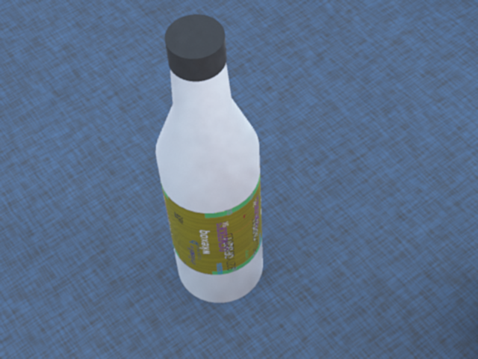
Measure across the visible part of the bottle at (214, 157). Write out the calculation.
Actual size ≈ 5.8 cm
Edges: (157, 160), (258, 156)
Size in the image = √((258 - 157)² + (160 - 156)²) = 101 px
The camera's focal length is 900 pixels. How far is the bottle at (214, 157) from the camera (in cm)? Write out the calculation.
Distance = focal length × actual size / size in the image = 900 × 5.8 / 101 = 51.7 cm
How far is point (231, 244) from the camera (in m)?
0.557
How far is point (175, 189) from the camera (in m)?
0.514
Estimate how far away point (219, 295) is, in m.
0.609
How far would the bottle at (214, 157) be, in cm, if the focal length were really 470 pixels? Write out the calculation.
Distance = focal length × actual size / size in the image = 470 × 5.8 / 101 = 27.0 cm
